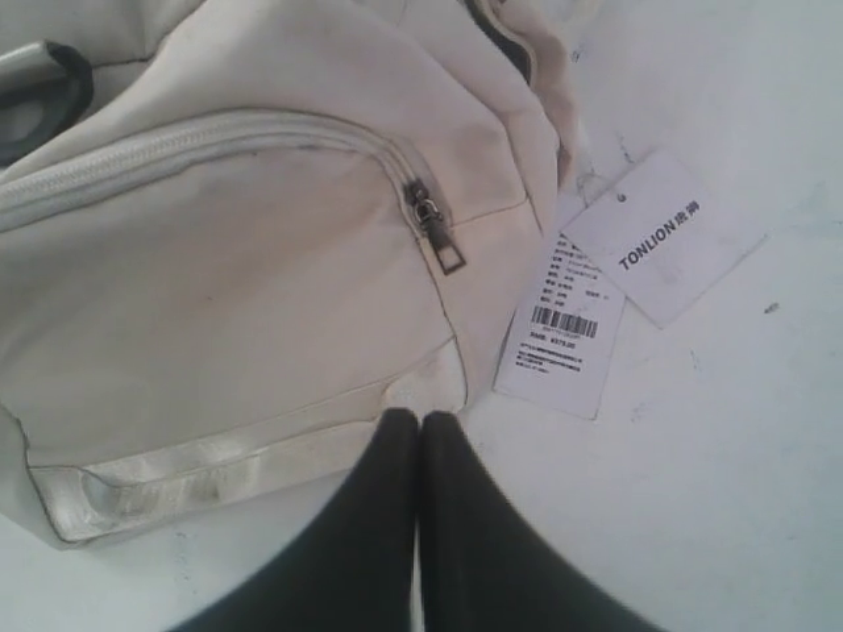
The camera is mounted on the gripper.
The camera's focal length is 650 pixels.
If you read the photo like a line of Hebrew text, does the white paper card printed TONLION come after or before the middle?
Answer:
Before.
Suppose the picture is shown in a mirror. Does the white paper card printed TONLION then appear on the left?
Answer:
Yes.
